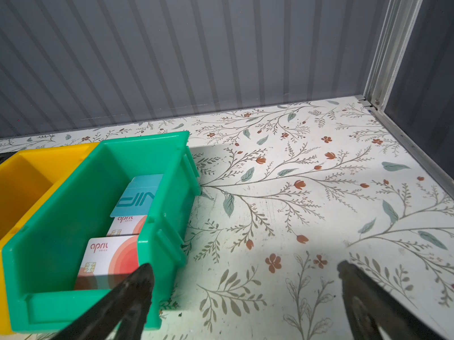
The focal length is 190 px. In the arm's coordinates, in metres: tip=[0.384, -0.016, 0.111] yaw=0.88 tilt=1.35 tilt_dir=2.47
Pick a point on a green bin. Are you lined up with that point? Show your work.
Green bin: pixel (43, 252)
Going straight down, the gripper lands at: (262, 330)
Gap right in the image ≈ -0.185 m
Gap up in the image ≈ 0.042 m
Image right, in the arm's axes = (cos(yaw), sin(yaw)) = (cos(0.88), sin(0.88)) = (0.637, 0.771)
Image up, in the arm's axes = (-sin(yaw), cos(yaw)) = (-0.771, 0.637)
Move = gap right × image right + gap up × image up = -0.185 × (0.637, 0.771) + 0.042 × (-0.771, 0.637) = (-0.150, -0.116) m
Target = tip + move = (0.384, -0.016) + (-0.150, -0.116) = (0.234, -0.132) m
Distance to move = √((-0.150)² + (-0.116)²) = 0.190 m
Lined up (within 0.02 m)? 0.190 ≥ 0.02, so no
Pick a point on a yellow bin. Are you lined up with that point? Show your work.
Yellow bin: pixel (26, 178)
Going straight down, the gripper lands at: (262, 330)
Gap right in the image ≈ -0.306 m
Gap up in the image ≈ 0.144 m
Image right, in the arm's axes = (cos(yaw), sin(yaw)) = (cos(0.88), sin(0.88)) = (0.637, 0.771)
Image up, in the arm's axes = (-sin(yaw), cos(yaw)) = (-0.771, 0.637)
Move = gap right × image right + gap up × image up = -0.306 × (0.637, 0.771) + 0.144 × (-0.771, 0.637) = (-0.306, -0.144) m
Target = tip + move = (0.384, -0.016) + (-0.306, -0.144) = (0.078, -0.160) m
Distance to move = √((-0.306)² + (-0.144)²) = 0.338 m
Lined up (within 0.02 m)? 0.338 ≥ 0.02, so no
